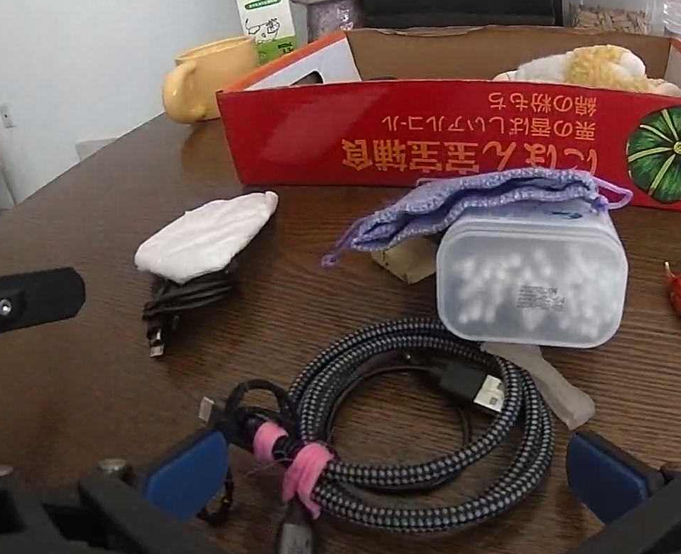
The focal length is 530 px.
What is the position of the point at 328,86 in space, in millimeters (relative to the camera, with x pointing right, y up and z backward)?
(-9, 113, -298)

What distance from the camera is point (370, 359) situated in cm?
19.2

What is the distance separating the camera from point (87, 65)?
1.122 metres

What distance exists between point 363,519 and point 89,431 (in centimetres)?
13.2

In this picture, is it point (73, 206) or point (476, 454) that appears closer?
point (476, 454)

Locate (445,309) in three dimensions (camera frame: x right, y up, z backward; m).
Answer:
(0.035, -0.011, -0.175)

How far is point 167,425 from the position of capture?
0.645ft

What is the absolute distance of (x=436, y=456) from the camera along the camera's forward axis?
0.540ft

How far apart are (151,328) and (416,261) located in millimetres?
127

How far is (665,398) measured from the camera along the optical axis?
0.527 feet

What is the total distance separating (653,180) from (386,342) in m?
0.186

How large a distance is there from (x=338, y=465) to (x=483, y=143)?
0.206 m

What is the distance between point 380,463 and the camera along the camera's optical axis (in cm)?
16.7

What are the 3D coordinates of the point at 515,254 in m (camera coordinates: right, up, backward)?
(0.055, 0.007, -0.159)

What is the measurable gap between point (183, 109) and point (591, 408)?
1.605ft

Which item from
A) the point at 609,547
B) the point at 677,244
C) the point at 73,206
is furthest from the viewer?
the point at 73,206

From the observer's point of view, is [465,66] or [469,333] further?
[465,66]

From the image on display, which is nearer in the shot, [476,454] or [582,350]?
[476,454]

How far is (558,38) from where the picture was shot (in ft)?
1.372

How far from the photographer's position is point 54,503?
0.075 metres

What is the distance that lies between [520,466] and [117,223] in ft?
1.097

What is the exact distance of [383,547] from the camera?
0.141m

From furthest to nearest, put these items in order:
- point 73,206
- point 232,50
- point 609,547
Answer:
point 232,50, point 73,206, point 609,547
